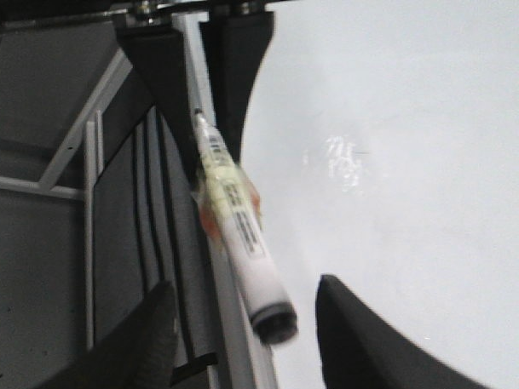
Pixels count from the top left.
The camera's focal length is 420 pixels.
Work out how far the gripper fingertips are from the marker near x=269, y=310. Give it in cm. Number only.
0.9
